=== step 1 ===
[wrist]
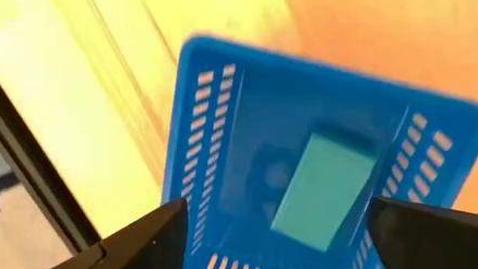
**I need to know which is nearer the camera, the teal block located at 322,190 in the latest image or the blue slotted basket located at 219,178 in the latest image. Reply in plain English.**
I'd say the teal block.

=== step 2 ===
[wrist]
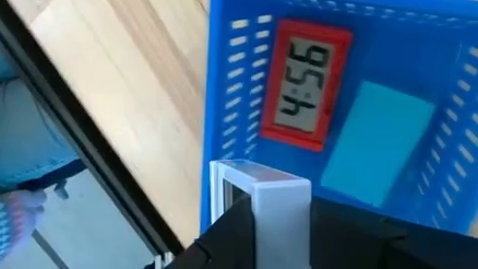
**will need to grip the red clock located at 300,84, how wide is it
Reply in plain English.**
It's about 3.5 cm across.

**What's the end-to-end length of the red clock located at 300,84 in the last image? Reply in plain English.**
I make the red clock located at 300,84 in the last image about 6.3 cm.

